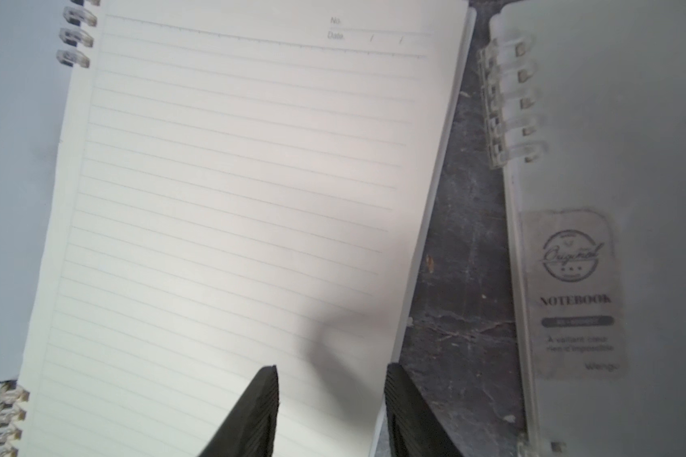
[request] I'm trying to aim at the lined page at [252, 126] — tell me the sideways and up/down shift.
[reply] left: 3.7cm; up: 7.4cm
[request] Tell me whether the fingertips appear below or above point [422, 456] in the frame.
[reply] above
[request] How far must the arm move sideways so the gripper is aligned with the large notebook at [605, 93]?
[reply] right: 10.2cm
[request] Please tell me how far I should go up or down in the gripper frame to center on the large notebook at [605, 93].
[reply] up: 8.7cm
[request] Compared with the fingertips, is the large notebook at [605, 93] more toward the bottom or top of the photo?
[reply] top
